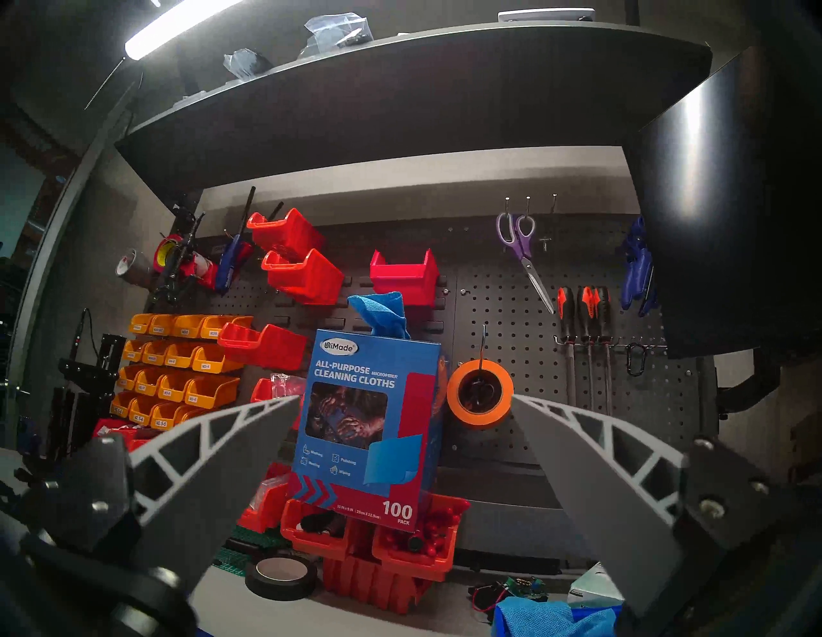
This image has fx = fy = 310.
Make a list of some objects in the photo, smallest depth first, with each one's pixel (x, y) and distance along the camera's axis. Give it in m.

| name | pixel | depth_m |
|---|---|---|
| blue cloth | [384, 313] | 0.452 |
| orange tape roll | [481, 400] | 0.534 |
| screwdriver | [602, 300] | 0.538 |
| red plastic bin | [416, 283] | 0.539 |
| screwdriver | [586, 304] | 0.543 |
| purple scissors | [520, 241] | 0.549 |
| screwdriver | [565, 300] | 0.556 |
| red plastic bin | [275, 347] | 0.582 |
| red plastic bin | [315, 280] | 0.606 |
| red plastic bin | [293, 237] | 0.647 |
| yellow plastic bin | [214, 392] | 0.688 |
| yellow plastic bin | [211, 359] | 0.696 |
| yellow plastic bin | [120, 405] | 0.698 |
| yellow plastic bin | [172, 386] | 0.699 |
| yellow plastic bin | [212, 325] | 0.706 |
| yellow plastic bin | [187, 326] | 0.713 |
| yellow plastic bin | [147, 380] | 0.717 |
| yellow plastic bin | [154, 353] | 0.724 |
| yellow plastic bin | [160, 324] | 0.742 |

